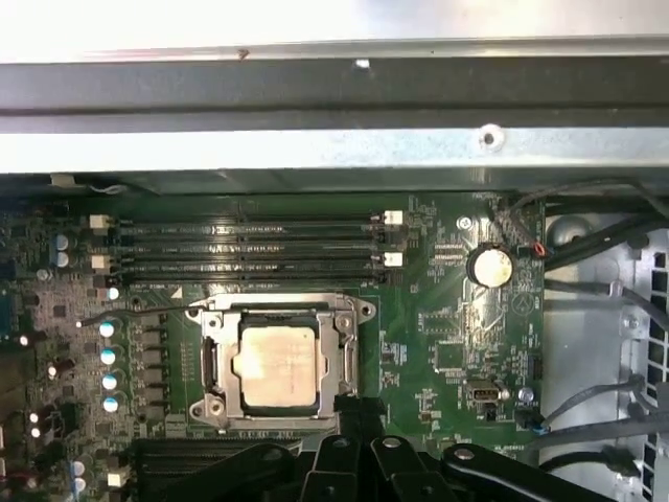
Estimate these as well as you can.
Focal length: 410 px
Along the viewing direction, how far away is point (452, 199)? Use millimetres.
222 mm
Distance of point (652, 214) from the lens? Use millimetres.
224 mm
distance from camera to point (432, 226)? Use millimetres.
223 mm
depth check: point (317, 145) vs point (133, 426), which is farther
point (133, 426)
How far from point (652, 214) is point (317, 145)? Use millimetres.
233 mm
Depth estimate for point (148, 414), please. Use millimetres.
225 mm
